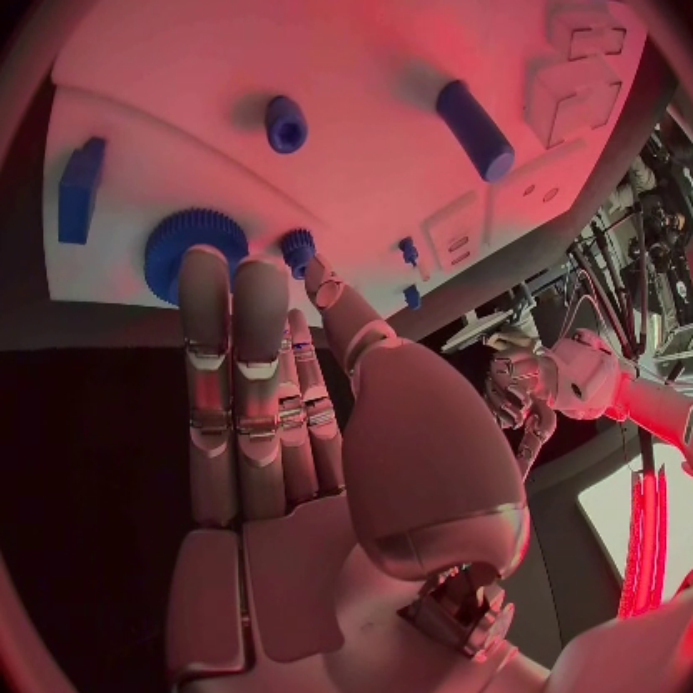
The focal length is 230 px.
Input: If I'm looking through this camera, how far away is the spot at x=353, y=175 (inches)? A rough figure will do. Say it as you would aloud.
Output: four inches
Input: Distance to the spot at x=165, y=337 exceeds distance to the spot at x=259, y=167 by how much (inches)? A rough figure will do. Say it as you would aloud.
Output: three inches
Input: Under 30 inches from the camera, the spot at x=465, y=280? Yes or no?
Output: yes
